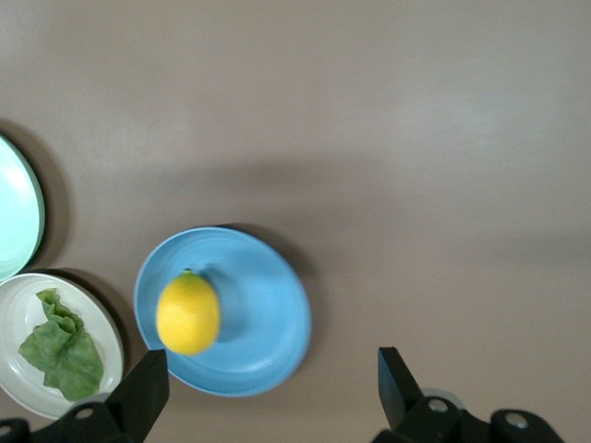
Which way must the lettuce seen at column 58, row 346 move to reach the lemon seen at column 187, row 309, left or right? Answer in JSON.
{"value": "right"}
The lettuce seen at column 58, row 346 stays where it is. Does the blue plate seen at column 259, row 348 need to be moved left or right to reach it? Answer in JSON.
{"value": "left"}
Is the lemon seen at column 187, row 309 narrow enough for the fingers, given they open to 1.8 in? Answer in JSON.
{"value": false}
